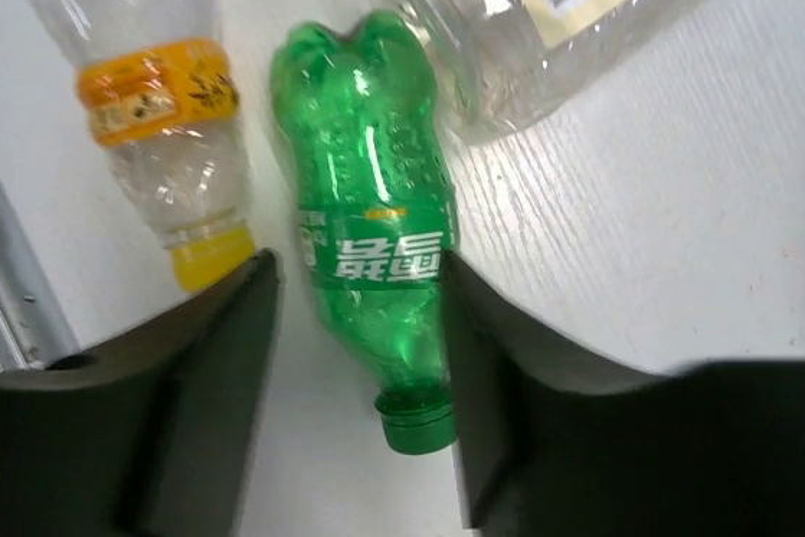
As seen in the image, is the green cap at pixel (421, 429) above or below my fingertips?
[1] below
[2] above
[1]
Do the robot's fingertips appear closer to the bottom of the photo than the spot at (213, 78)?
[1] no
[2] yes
[2]
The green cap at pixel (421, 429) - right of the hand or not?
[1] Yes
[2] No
[1]
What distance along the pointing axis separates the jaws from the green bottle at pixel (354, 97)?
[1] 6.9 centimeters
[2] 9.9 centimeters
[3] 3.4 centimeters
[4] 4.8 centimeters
[1]
